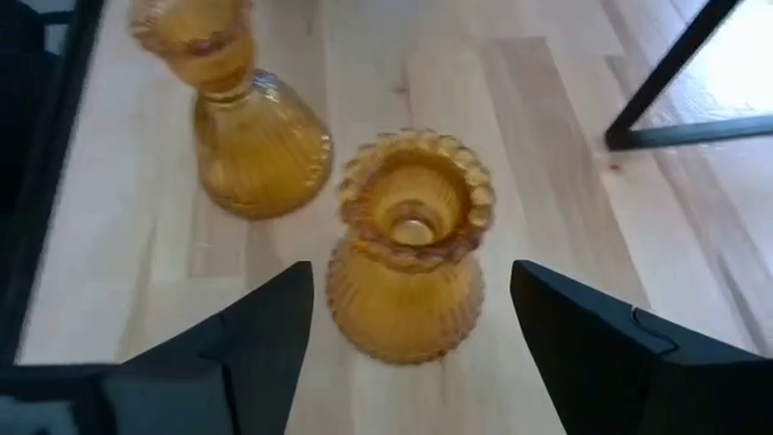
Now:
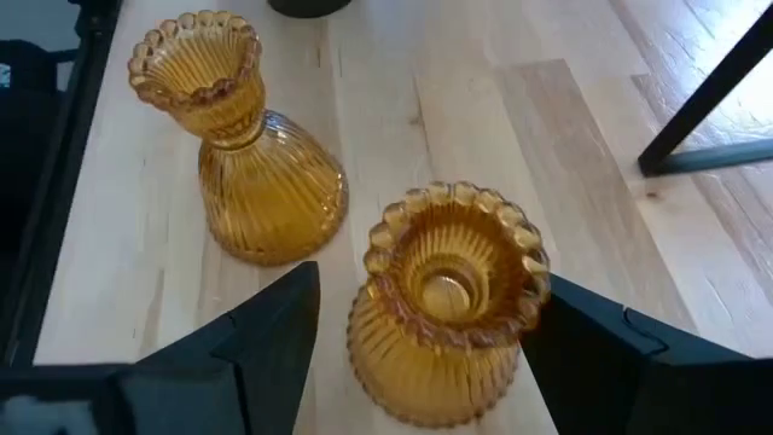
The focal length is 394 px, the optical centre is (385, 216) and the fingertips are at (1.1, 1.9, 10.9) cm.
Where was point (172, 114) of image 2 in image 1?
[169, 62]
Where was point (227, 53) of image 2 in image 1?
[222, 8]
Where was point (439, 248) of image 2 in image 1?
[406, 191]
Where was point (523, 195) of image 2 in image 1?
[496, 163]
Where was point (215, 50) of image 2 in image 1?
[211, 4]
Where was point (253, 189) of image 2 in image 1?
[243, 144]
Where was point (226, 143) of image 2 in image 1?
[219, 95]
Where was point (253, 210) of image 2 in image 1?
[243, 165]
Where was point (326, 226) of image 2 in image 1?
[311, 183]
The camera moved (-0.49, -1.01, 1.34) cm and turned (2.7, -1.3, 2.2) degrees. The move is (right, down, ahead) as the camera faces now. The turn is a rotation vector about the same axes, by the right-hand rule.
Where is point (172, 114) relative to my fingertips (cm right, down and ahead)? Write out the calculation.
Match in image 1: (169, 62)
Lens distortion: small
With the camera's turn undone = (169, 62) rotated by (-2.7, 1.3, -2.2) degrees = (179, 93)
Shift in y = 93 - 114 = -21 px
Pixels from centre = 93 - 216 = -123 px
Depth = (focal length · move down - pixels from centre · move ahead) / shift = (394 · (-1.01) - (-123) · 1.34) / (-21) = (-397.94 - (-164.82)) / (-21) = -233.12 / (-21) = 11.1 cm
Right of the camera = (x - centre x) · depth / focal length = (172 - 385) · 11.1 / 394 = -6.0 cm
Down from the camera = (y - centre y) · depth / focal length = (114 - 216) · 11.1 / 394 = -2.9 cm
Offset = (right, down, depth) - fingertips = (-6.0, -2.9, 11.1) - (1.1, 1.9, 10.9) = (-7.1, -4.8, 0.2) cm
Between the fingers? no
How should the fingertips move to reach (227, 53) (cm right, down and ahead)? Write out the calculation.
Match in image 1: (222, 8)
Lens distortion: small, but the shift is too small to rely on once the turn is undone
Estimated depth ≈ 12.2 cm
Right of the camera = (x - centre x) · depth / focal length = (227 - 385) · 12.2 / 394 = -4.9 cm
Down from the camera = (y - centre y) · depth / focal length = (53 - 216) · 12.2 / 394 = -5.0 cm
Offset = (right, down, depth) - fingertips = (-4.9, -5.0, 12.2) - (1.1, 1.9, 10.9) = (-6.0, -6.9, 1.3) cm
Between the fingers? no
